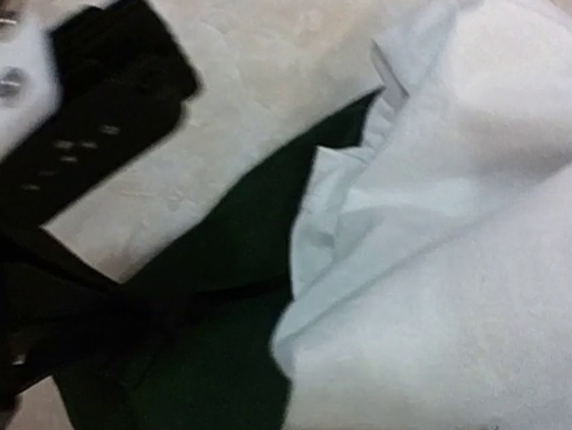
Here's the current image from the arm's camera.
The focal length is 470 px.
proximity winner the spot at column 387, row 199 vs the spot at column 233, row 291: The spot at column 387, row 199.
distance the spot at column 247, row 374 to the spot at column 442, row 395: 95 millimeters.
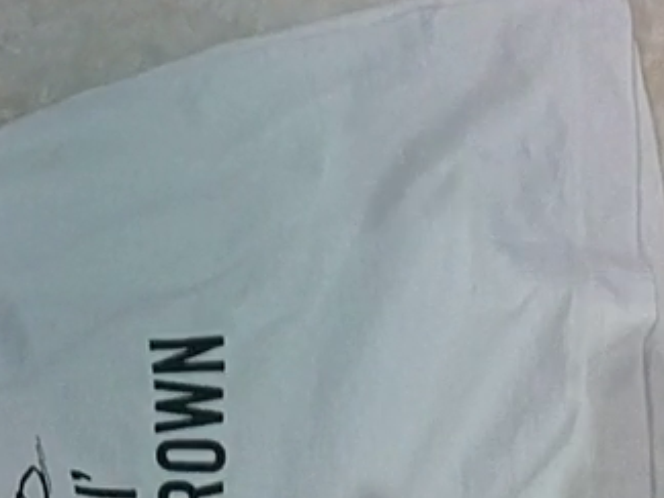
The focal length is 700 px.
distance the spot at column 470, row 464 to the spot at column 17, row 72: 278 millimeters.
